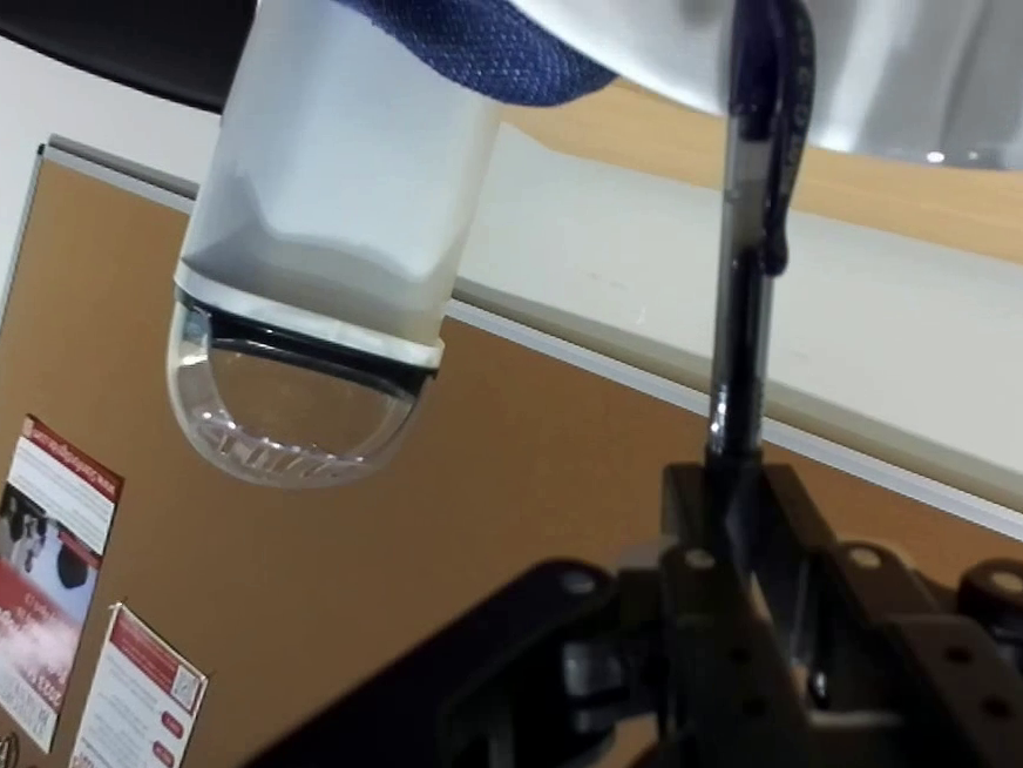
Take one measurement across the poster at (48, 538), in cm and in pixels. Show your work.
Physical span ≈ 41.9 cm
Edges: (3, 706), (73, 448)
Span in the image = √((73 − 3)² + (706 − 448)²) = 267 px
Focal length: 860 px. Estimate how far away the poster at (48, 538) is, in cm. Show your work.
Depth = focal length × physical span ÷ span in the image = 860 × 41.9 ÷ 267 = 135.0 cm
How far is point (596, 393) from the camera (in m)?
0.842
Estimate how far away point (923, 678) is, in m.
0.094
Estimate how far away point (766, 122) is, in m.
0.142
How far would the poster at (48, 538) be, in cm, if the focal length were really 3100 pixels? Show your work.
Depth = focal length × physical span ÷ span in the image = 3100 × 41.9 ÷ 267 = 486.5 cm
